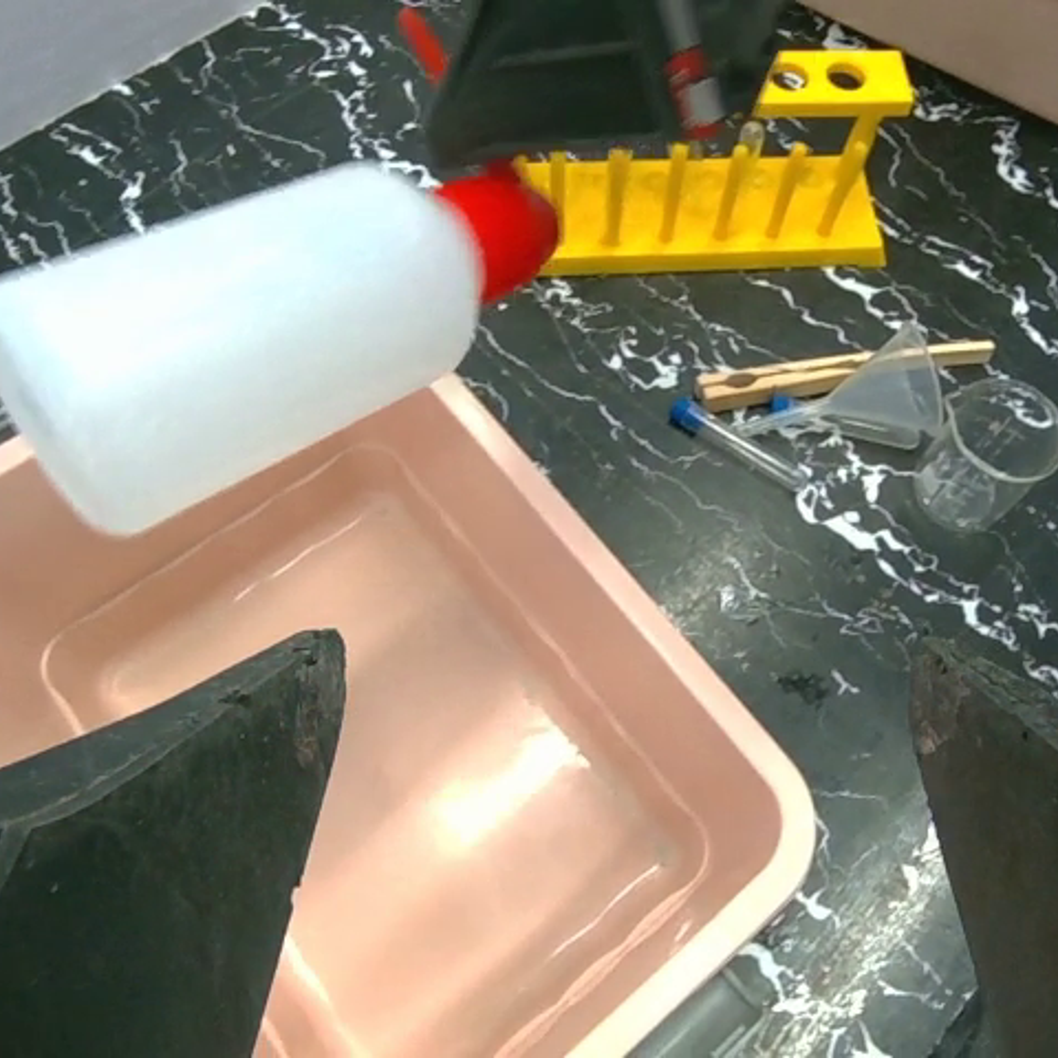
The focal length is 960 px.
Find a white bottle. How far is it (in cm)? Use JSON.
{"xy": [184, 351], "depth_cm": 19.1}
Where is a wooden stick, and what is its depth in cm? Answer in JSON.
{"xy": [741, 386], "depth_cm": 53.0}
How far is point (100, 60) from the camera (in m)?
0.57
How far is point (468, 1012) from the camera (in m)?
0.40
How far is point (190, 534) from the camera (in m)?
0.42
